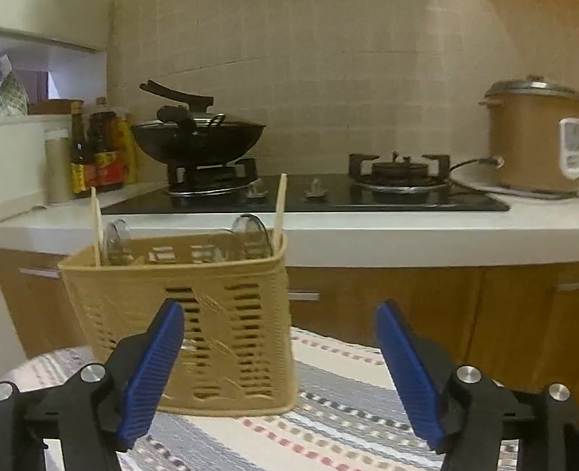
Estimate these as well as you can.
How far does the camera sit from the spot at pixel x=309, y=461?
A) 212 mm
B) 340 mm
A) 212 mm
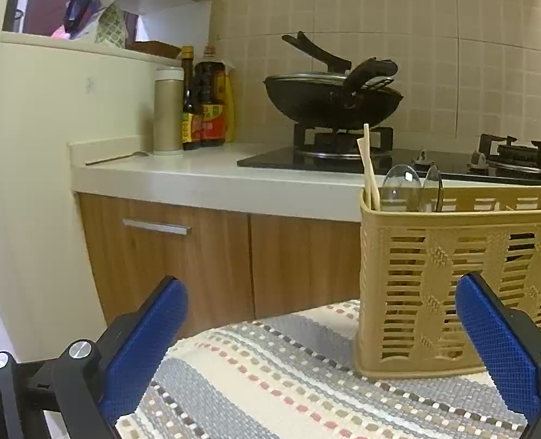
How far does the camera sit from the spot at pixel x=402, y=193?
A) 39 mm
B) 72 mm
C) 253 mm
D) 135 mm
C) 253 mm
